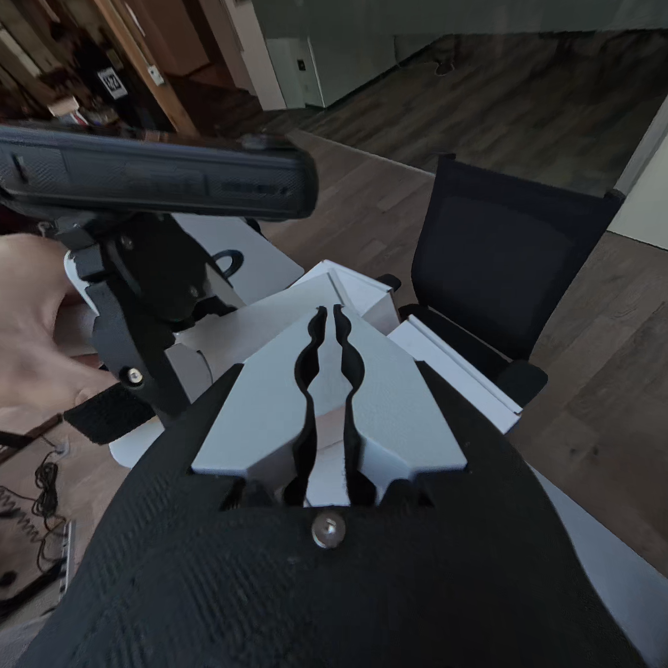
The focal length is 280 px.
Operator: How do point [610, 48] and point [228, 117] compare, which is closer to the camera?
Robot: point [610, 48]
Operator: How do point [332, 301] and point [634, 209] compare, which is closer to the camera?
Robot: point [332, 301]
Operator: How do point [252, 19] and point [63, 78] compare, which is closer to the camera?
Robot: point [252, 19]
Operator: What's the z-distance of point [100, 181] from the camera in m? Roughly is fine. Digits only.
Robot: 0.1
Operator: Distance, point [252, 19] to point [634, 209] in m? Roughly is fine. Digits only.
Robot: 4.8
